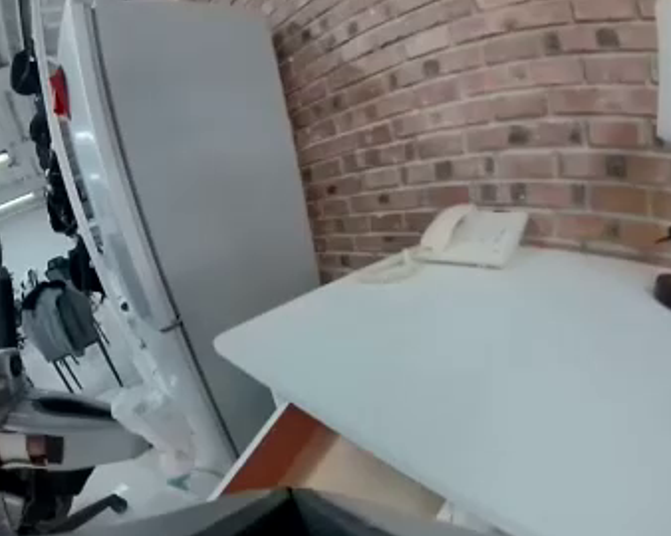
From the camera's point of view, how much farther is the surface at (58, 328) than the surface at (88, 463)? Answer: ~1102 millimeters
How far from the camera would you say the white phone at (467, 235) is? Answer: ~570 millimeters
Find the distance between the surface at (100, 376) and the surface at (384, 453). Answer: ~2591 millimeters
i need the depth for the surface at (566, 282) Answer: ~413 millimeters
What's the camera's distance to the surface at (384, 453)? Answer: ~176 millimeters
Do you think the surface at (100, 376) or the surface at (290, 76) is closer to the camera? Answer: The surface at (290, 76)
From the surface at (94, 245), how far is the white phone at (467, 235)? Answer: ~1172 millimeters
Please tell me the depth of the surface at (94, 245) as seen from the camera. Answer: ~912 millimeters
